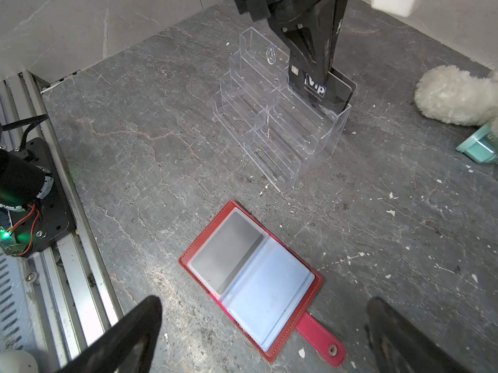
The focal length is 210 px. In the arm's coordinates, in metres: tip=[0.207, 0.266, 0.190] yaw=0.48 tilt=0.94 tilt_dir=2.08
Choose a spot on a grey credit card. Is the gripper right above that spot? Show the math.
Grey credit card: at (222, 257)
Going straight down, the gripper lands at: (269, 302)
Error right in the image ≈ -0.059 m
Error up in the image ≈ 0.049 m
Image right, in the arm's axes = (cos(yaw), sin(yaw)) = (cos(0.48), sin(0.48)) = (0.887, 0.462)
Image up, in the arm's axes = (-sin(yaw), cos(yaw)) = (-0.462, 0.887)
Move = error right × image right + error up × image up = -0.059 × (0.887, 0.462) + 0.049 × (-0.462, 0.887) = (-0.075, 0.016) m
Goal = tip + move = (0.207, 0.266) + (-0.075, 0.016) = (0.132, 0.282) m
Length of the move = √((-0.075)² + 0.016²) = 0.077 m
Lined up (within 0.02 m)? 0.077 ≥ 0.02, so no
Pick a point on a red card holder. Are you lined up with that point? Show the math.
Red card holder: at (320, 339)
Going straight down, the gripper lands at: (269, 302)
Error right in the image ≈ 0.055 m
Error up in the image ≈ -0.034 m
Image right, in the arm's axes = (cos(yaw), sin(yaw)) = (cos(0.48), sin(0.48)) = (0.887, 0.462)
Image up, in the arm's axes = (-sin(yaw), cos(yaw)) = (-0.462, 0.887)
Move = error right × image right + error up × image up = 0.055 × (0.887, 0.462) + (-0.034) × (-0.462, 0.887) = (0.064, -0.005) m
Goal = tip + move = (0.207, 0.266) + (0.064, -0.005) = (0.271, 0.261) m
Length of the move = √(0.064² + (-0.005)²) = 0.064 m
Lined up (within 0.02 m)? 0.064 ≥ 0.02, so no
